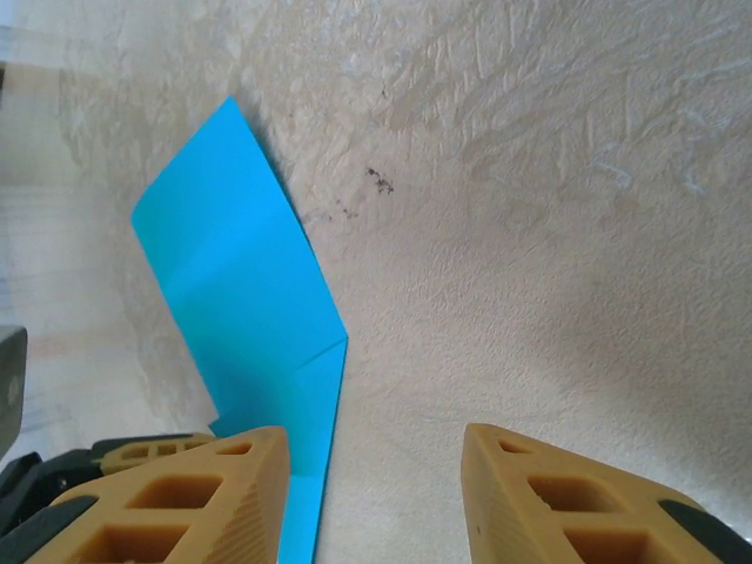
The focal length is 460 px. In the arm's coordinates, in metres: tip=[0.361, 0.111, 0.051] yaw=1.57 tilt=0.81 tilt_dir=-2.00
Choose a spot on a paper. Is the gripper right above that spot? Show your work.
Paper: pixel (247, 295)
Going straight down, the gripper lands at: (482, 389)
Gap right in the picture ≈ -0.112 m
Gap up in the picture ≈ 0.011 m
Picture right, in the arm's axes = (cos(yaw), sin(yaw)) = (cos(1.57), sin(1.57)) = (0.001, 1.000)
Picture up, in the arm's axes = (-sin(yaw), cos(yaw)) = (-1.000, 0.001)
Move = gap right * picture right + gap up * picture up = -0.112 * (0.001, 1.000) + 0.011 * (-1.000, 0.001) = (-0.011, -0.112) m
New position = tip + move = (0.361, 0.111) + (-0.011, -0.112) = (0.350, -0.001) m
Length of the move = sqrt((-0.011)^2 + (-0.112)^2) = 0.113 m
Lined up (within 0.02 m)? 0.113 >= 0.02, so no
